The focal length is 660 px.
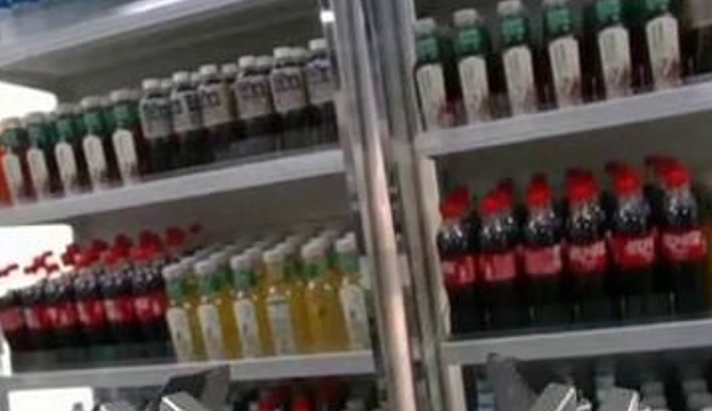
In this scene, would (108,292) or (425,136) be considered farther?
(108,292)

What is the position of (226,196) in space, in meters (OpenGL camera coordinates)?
(-0.306, 0.019, -1.552)

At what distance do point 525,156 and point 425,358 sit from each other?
0.515 metres

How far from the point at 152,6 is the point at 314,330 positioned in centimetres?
68.4

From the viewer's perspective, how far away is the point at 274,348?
1.228m

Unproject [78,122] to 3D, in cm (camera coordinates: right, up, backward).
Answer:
(-57.0, 16.8, -135.2)

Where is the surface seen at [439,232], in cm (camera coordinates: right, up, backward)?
(14.0, -4.7, -111.9)

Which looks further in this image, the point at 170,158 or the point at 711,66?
the point at 170,158

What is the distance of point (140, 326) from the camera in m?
1.312

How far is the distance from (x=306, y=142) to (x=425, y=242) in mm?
292

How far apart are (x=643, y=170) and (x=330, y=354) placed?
719mm

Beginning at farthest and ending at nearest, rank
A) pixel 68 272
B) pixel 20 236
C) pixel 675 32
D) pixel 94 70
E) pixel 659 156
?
pixel 20 236
pixel 94 70
pixel 68 272
pixel 659 156
pixel 675 32

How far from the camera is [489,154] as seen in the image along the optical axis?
4.623 feet

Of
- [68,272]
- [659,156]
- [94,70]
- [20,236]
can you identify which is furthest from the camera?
[20,236]

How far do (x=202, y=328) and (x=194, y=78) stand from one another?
480 millimetres

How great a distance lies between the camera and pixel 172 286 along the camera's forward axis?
127.7 cm

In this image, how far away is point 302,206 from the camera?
1.518m

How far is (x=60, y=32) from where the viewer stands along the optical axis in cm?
134.1

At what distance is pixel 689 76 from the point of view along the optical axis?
3.424ft

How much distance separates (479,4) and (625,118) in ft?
1.486

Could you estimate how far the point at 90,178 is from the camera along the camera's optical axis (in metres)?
1.345

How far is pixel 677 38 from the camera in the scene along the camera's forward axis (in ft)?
3.378

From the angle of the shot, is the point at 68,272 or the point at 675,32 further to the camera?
the point at 68,272
